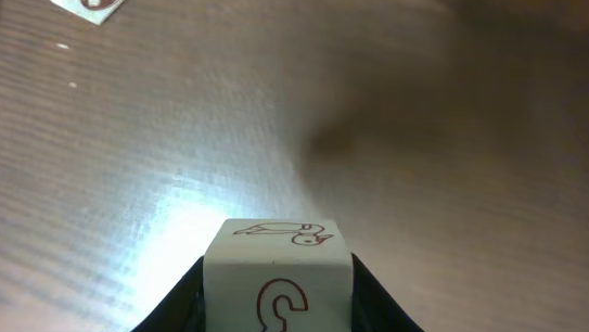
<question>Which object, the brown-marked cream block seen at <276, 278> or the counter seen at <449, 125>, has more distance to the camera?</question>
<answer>The counter, I'd say.</answer>
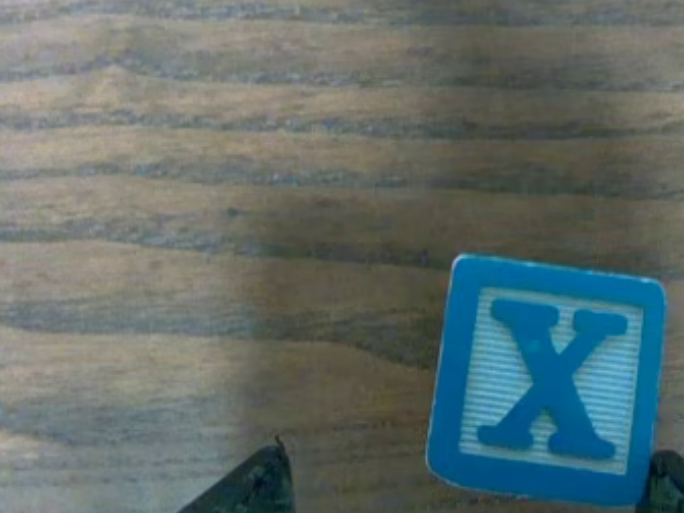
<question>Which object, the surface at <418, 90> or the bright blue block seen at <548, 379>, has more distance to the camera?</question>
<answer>The surface at <418, 90>, I'd say.</answer>
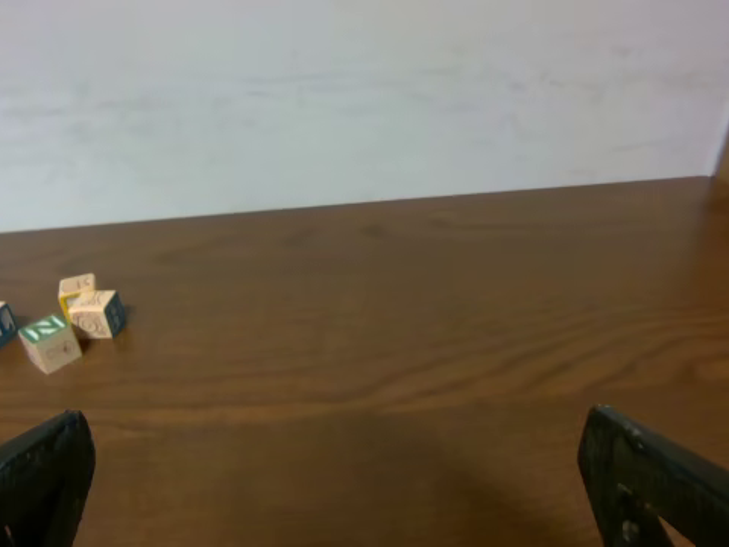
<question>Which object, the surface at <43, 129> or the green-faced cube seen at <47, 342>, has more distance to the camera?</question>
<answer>The surface at <43, 129>, I'd say.</answer>
